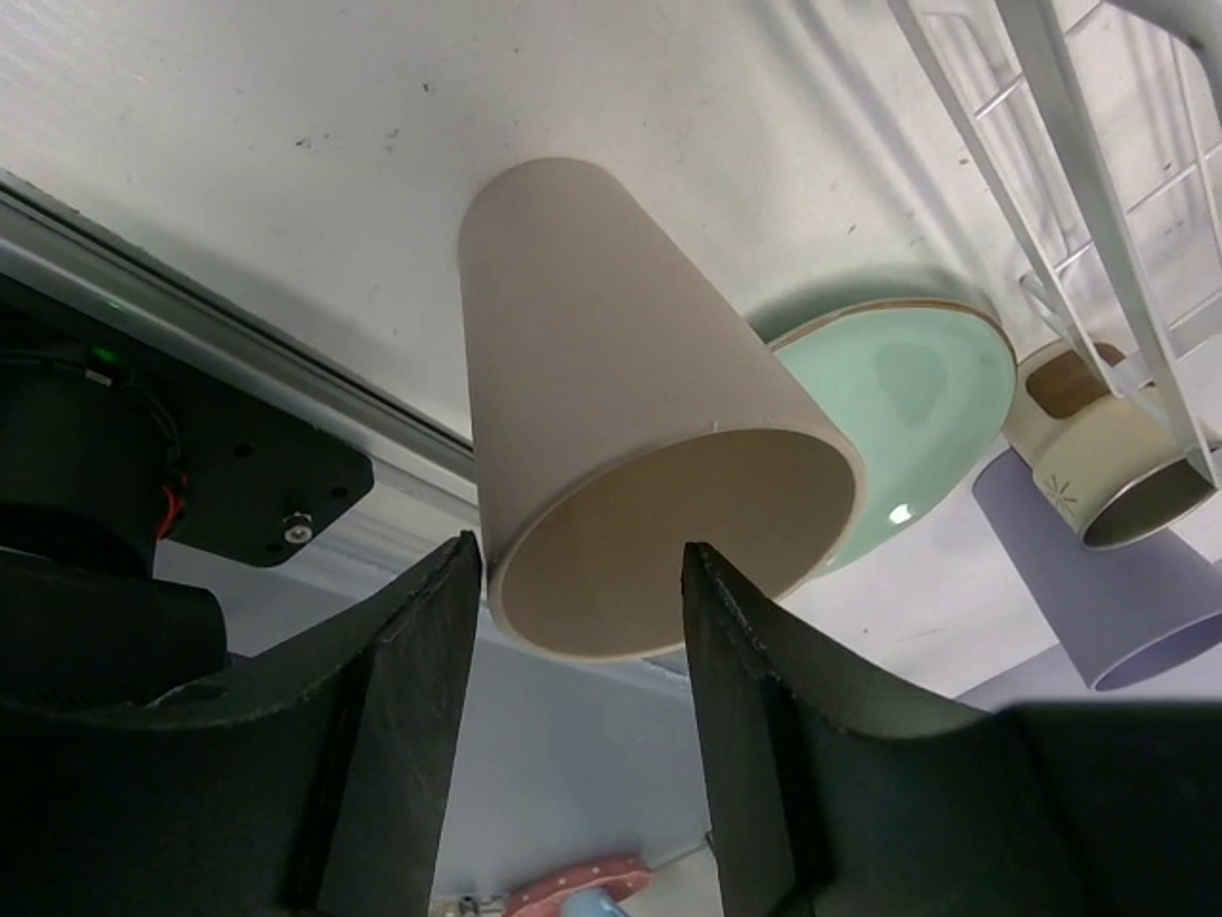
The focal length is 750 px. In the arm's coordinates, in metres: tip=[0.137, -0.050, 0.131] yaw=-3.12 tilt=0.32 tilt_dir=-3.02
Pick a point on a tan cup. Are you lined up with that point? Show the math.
Tan cup: at (611, 383)
Spot straight below the gripper: (472, 252)
Offset right in the picture: about 0.014 m
Offset up in the picture: about 0.026 m, ignoring height (the point only appears below the landing spot because of the viewpoint)
Picture right, in the arm's axes = (cos(yaw), sin(yaw)) = (cos(-3.12), sin(-3.12)) = (-1.000, -0.022)
Picture up, in the arm's axes = (-sin(yaw), cos(yaw)) = (0.022, -1.000)
Move = offset right * picture right + offset up * picture up = 0.014 * (-1.000, -0.022) + 0.026 * (0.022, -1.000) = (-0.013, -0.026) m
Goal = tip + move = (0.137, -0.050) + (-0.013, -0.026) = (0.124, -0.076) m
Distance to move = sqrt((-0.013)^2 + (-0.026)^2) = 0.029 m
Lined up (within 0.02 m)? 0.029 >= 0.02, so no
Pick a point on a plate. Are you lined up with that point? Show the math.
Plate: at (917, 411)
Spot straight below the gripper: (472, 252)
Offset right in the picture: about 0.198 m
Offset up in the picture: about -0.128 m
Picture right, in the arm's axes = (cos(yaw), sin(yaw)) = (cos(-3.12), sin(-3.12)) = (-1.000, -0.022)
Picture up, in the arm's axes = (-sin(yaw), cos(yaw)) = (0.022, -1.000)
Move = offset right * picture right + offset up * picture up = 0.198 * (-1.000, -0.022) + (-0.128) * (0.022, -1.000) = (-0.201, 0.124) m
Goal = tip + move = (0.137, -0.050) + (-0.201, 0.124) = (-0.064, 0.074) m
Distance to move = sqrt((-0.201)^2 + 0.124^2) = 0.236 m
Lined up (within 0.02 m)? 0.236 >= 0.02, so no
